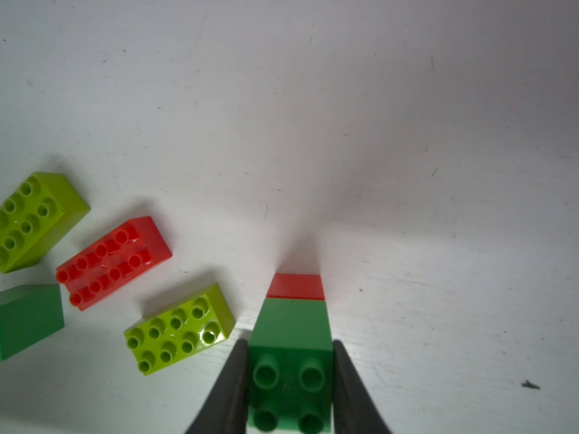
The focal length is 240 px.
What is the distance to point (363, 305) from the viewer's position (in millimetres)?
168

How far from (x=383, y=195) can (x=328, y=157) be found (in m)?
0.04

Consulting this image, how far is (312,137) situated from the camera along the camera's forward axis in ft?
0.52

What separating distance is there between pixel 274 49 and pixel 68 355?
0.847 ft

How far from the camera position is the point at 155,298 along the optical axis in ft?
0.58

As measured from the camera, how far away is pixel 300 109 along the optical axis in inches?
6.25

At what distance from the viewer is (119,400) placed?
0.19 meters

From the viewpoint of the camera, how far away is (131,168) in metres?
0.17

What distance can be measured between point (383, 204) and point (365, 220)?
0.01 metres

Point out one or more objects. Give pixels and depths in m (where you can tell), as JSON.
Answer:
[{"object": "red square brick", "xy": [295, 287]}, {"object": "green square brick", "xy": [292, 322], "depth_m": 0.096}]

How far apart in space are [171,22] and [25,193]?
0.456 ft

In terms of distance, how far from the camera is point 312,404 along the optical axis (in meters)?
0.08

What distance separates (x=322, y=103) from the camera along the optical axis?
15.8 centimetres

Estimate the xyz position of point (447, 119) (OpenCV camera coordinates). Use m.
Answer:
(0.100, -0.058, 0.154)

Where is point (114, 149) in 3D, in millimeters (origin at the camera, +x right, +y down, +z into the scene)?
(-121, -44, 169)
